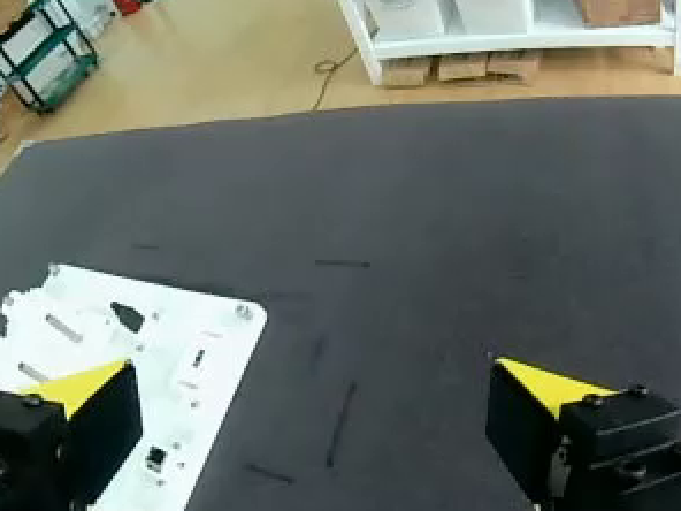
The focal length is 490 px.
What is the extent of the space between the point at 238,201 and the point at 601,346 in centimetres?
33.4

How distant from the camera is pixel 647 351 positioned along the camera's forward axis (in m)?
0.24

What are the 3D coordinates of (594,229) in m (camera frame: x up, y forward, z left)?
(0.014, 0.301, -0.173)

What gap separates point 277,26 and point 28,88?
1816 millimetres

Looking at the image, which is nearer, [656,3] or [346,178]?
[346,178]

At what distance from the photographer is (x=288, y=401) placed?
314mm

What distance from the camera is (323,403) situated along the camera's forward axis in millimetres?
305

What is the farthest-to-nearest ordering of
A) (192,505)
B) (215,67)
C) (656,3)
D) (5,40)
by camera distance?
1. (5,40)
2. (215,67)
3. (656,3)
4. (192,505)

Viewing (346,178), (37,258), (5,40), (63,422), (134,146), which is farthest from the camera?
(5,40)

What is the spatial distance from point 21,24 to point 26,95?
51.6cm

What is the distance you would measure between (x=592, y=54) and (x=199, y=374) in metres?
1.55

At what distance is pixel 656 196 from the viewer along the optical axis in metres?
0.29

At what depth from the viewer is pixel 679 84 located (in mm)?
1140

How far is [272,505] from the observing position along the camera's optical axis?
273mm

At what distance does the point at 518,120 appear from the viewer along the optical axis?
0.38m

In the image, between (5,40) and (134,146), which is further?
(5,40)

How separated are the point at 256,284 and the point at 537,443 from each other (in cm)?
31.4

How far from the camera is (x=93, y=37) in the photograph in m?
3.37

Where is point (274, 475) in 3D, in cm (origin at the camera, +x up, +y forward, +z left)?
(-14.0, 28.5, 4.1)

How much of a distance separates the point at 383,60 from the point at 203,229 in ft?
4.59

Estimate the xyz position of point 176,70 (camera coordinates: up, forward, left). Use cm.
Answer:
(97.1, 235.5, 88.0)

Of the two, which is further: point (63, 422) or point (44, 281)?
point (44, 281)

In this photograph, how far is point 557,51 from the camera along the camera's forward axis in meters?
1.40
